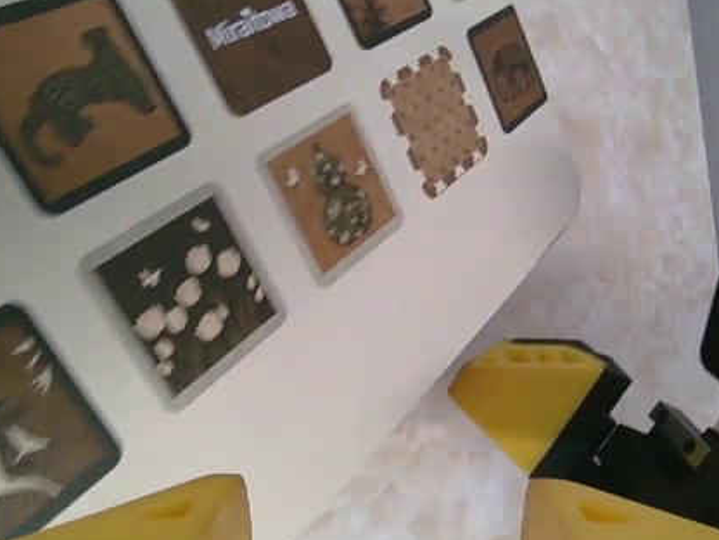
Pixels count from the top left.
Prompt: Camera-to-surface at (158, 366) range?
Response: About 14.7 cm.

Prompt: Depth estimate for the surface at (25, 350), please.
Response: About 13.0 cm.

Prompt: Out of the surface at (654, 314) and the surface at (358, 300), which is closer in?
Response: The surface at (358, 300).

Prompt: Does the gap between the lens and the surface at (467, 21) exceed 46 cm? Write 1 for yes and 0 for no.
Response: 0

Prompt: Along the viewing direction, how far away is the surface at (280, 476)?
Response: About 16.6 cm.

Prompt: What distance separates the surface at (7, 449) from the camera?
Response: About 12.6 cm.

